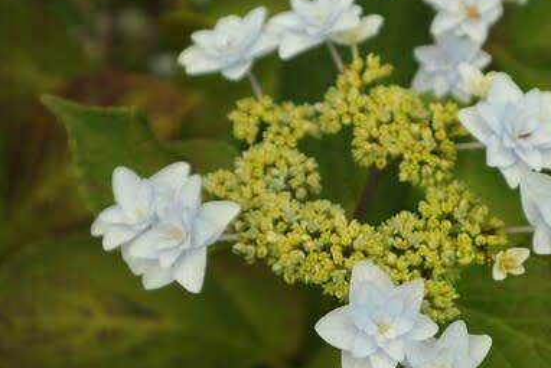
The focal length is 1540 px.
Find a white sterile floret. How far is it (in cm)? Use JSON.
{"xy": [375, 325], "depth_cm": 43.6}
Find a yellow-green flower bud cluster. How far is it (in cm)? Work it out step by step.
Pixel: (323, 221)
Edges: (243, 152), (505, 238)
Apparent size = √((505 − 243)² + (238 − 152)²) = 276 px
Actual size ≈ 8.4 cm
Depth = focal length × actual size / apparent size = 1540 × 8.4 / 276 = 46.9 cm
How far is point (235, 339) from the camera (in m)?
0.61
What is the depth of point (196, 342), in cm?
60.0
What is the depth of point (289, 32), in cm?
50.1
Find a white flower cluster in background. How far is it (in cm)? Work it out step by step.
Pixel: (279, 35)
Edges: (179, 59), (381, 16)
Apparent size = √((381 − 179)² + (59 − 16)²) = 207 px
Actual size ≈ 6.7 cm
Depth = focal length × actual size / apparent size = 1540 × 6.7 / 207 = 49.8 cm
